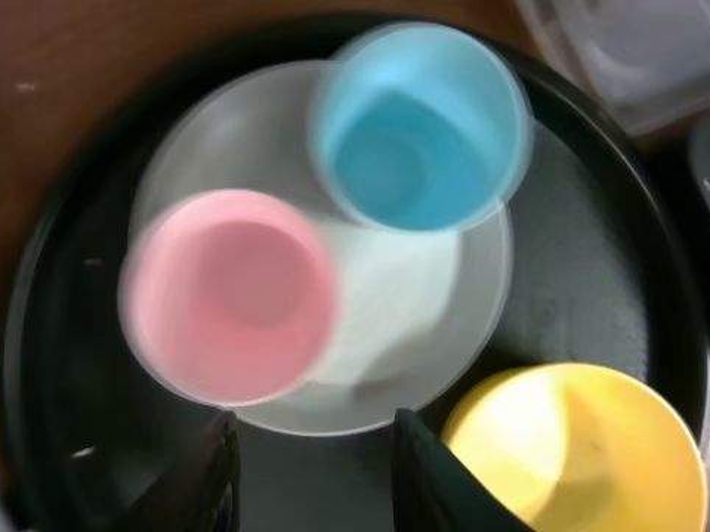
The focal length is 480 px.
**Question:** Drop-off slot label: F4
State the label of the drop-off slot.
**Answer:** The drop-off slot is labeled F4.

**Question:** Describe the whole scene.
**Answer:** Pink and blue cups sit on a pale round plate, which rests on a large round black tray. A yellow cup is at the lower right, and dark gripper fingers reach in from the bottom edge. Part of a clear plastic container shows at the upper right, on a brown surface.

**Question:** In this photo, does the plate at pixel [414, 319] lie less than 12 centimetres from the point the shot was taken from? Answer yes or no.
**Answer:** No

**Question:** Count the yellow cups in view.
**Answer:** One

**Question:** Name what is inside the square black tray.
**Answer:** The black tray is round, not square.

